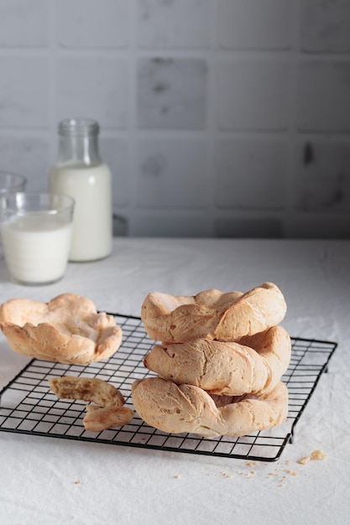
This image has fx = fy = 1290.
Report the depth value at the stack of bread rolls. Use meters. No need to be exact.
Somewhere near 0.9 meters.
Report the depth value at the baked pastry at column 206, row 411. Use meters. No need to be exact.
Somewhere near 0.9 meters.
Report the depth value at the glass milk bottle. Use meters. No need to be exact.
Somewhere near 1.3 meters.
Report the depth value at the surface at column 253, row 444. Use meters. No need to be exact.
Somewhere near 0.9 meters.
Report the depth value at the surface at column 6, row 206. Use meters. No need to be exact.
Somewhere near 1.3 meters.
Report the depth value at the surface at column 213, row 283. Use meters. No need to be exact.
Somewhere near 1.2 meters.
How far is the surface at column 201, row 146 from me, looking through this camera (meters)? No need to be exact.
1.4 meters.
